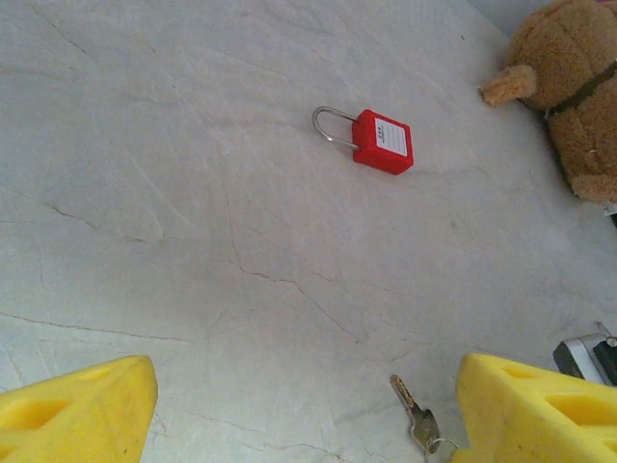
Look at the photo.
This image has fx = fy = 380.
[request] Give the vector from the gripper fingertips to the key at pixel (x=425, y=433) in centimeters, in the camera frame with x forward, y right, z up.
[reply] [15.2, 7.9, -9.6]
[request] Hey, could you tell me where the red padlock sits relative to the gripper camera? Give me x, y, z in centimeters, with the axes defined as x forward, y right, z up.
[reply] [28.6, 6.0, 6.5]
